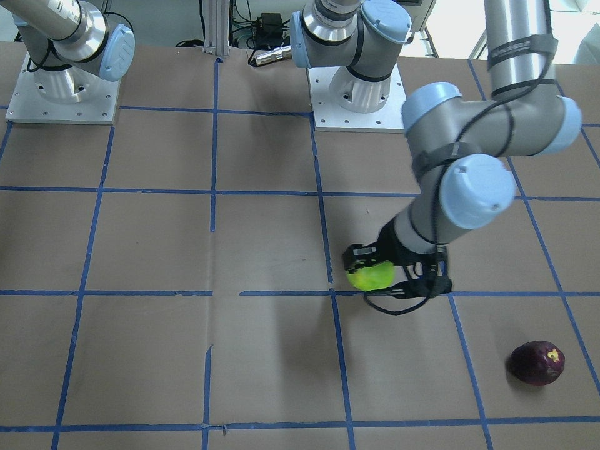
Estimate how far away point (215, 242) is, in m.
0.907
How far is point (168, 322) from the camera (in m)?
0.821
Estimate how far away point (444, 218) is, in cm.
51.5
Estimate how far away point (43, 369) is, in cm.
76.9
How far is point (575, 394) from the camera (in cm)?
79.2
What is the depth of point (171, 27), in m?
2.279
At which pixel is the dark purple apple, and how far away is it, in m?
(535, 362), 0.746 m
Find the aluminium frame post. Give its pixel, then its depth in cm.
(217, 42), 115.8 cm
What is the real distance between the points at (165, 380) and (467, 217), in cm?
55.7
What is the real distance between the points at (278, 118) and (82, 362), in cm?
70.9
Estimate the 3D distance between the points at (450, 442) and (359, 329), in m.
0.234
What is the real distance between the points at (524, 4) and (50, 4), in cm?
69.4
